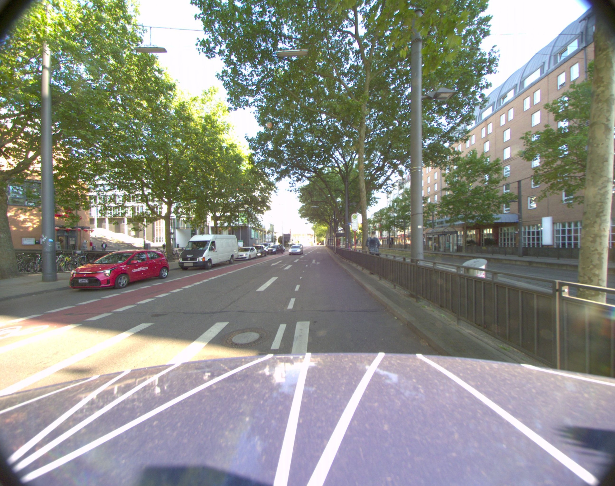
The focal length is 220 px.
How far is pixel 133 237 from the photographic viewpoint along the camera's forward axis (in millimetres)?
61261

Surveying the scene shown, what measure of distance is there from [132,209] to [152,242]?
1733 inches

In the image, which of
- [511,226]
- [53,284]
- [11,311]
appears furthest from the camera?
[511,226]

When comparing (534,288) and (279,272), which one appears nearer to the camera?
(534,288)

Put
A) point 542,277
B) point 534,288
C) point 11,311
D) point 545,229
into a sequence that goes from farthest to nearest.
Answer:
point 545,229, point 542,277, point 534,288, point 11,311

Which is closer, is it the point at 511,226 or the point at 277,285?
the point at 277,285

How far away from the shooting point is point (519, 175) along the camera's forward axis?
31.1 meters

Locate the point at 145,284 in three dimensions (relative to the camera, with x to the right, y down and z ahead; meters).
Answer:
(-7.65, 1.81, 10.10)

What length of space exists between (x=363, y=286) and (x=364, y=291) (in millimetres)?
637

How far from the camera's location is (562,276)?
10.3 metres

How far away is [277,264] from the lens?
60.9 ft

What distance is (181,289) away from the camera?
8.52 metres

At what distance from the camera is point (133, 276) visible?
29.4ft

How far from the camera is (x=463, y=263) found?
17032mm

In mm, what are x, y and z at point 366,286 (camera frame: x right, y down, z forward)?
(2031, 1431, 7585)

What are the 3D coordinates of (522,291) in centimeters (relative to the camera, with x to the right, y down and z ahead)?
(234, 51, 237)

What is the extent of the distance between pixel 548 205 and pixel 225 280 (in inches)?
1528

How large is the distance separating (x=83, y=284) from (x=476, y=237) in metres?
50.9

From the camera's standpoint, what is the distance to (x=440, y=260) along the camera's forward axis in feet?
63.0

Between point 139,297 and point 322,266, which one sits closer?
point 139,297

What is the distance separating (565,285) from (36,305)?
1848 cm

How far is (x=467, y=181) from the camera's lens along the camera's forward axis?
21822 mm

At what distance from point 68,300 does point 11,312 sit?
3.91 ft
